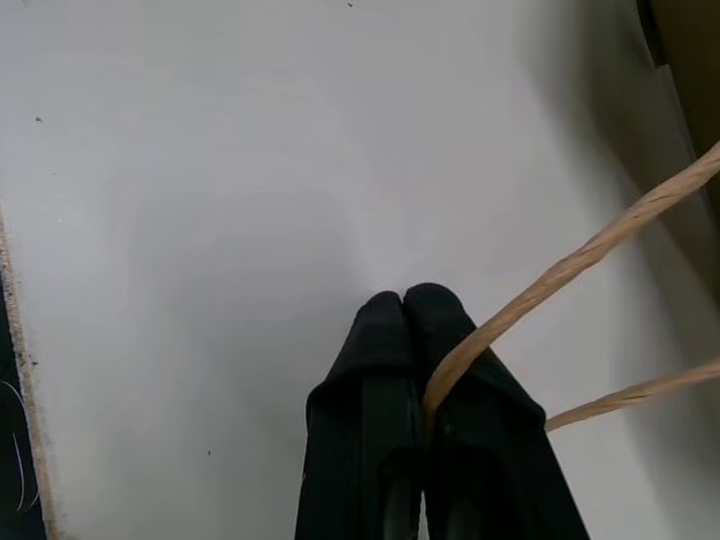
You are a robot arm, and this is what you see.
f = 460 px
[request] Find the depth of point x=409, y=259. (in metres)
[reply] 0.117 m
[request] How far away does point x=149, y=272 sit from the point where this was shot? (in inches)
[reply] 4.0 in
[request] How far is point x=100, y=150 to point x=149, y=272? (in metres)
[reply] 0.031 m
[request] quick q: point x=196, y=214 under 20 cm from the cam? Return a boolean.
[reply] True
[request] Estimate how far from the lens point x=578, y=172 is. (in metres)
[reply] 0.148 m
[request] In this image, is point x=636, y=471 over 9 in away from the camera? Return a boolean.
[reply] False
